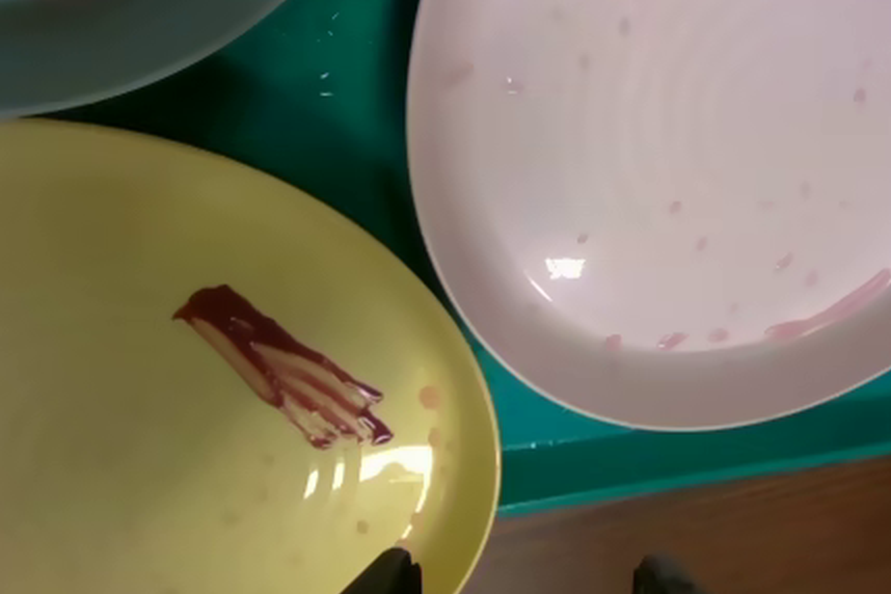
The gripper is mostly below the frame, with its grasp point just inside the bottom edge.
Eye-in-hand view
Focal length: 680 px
Horizontally speaking, is the mint plate at column 48, row 32 right of the tool tip? Answer: Nope.
Looking through the gripper camera, what's the vertical distance between the gripper's aim line and the mint plate at column 48, row 32? Answer: Up: 7.0 centimeters.
Depth reading at the mint plate at column 48, row 32? Answer: 11.9 centimeters.
